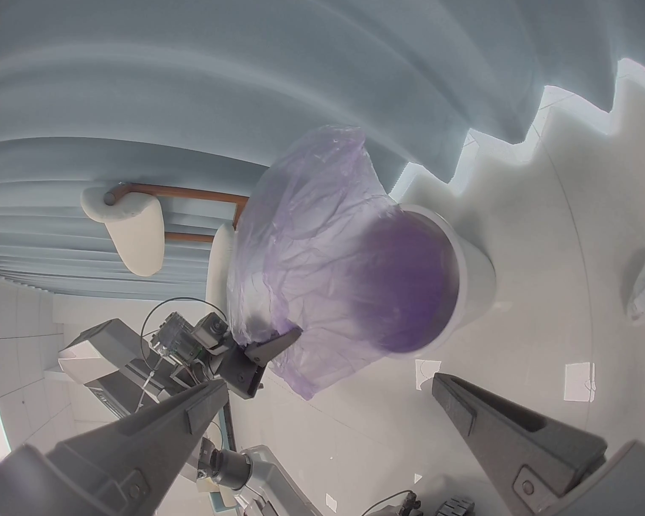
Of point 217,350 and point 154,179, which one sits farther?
point 154,179

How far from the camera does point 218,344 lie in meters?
0.232

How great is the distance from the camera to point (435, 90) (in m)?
0.312

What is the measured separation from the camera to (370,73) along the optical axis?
0.259 meters

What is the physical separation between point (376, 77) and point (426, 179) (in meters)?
0.319

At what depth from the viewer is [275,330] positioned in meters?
0.215

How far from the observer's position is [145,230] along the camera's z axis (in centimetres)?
56.9

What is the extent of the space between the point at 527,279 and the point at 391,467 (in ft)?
2.090

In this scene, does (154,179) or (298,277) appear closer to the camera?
(298,277)

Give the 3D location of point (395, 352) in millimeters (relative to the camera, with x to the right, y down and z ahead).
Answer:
(101, 130, 280)

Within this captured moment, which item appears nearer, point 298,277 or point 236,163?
point 298,277

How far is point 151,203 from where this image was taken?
454 mm

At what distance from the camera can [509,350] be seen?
12.54 inches

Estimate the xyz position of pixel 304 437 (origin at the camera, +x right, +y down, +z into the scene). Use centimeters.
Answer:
(-10.0, 88.6, 89.1)

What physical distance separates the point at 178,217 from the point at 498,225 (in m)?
0.895

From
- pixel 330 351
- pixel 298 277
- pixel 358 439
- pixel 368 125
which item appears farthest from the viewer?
pixel 358 439

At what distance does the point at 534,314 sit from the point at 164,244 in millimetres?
1115

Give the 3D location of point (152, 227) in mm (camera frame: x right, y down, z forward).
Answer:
(-522, -102, 588)

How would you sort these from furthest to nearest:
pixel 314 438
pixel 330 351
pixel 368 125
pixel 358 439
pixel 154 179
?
pixel 314 438
pixel 358 439
pixel 154 179
pixel 368 125
pixel 330 351

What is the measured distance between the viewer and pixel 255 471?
1.077 ft

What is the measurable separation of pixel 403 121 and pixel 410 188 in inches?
10.60

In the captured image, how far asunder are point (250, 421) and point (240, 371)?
6.628ft

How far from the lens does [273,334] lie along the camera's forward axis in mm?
218
